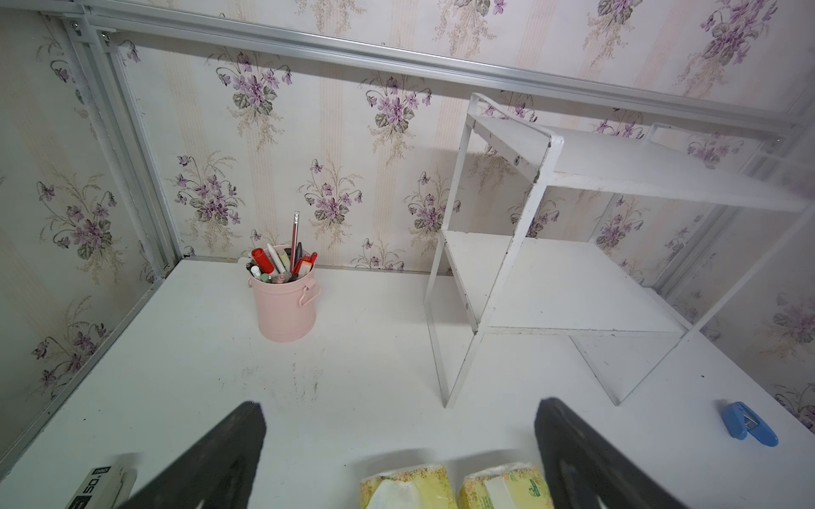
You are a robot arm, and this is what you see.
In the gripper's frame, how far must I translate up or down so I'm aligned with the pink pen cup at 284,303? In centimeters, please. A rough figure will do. Go 17 cm down.
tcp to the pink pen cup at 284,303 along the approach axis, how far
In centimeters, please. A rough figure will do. That'd be 28 cm.
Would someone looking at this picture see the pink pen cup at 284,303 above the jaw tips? Yes.
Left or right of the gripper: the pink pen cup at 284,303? The pink pen cup at 284,303? left.
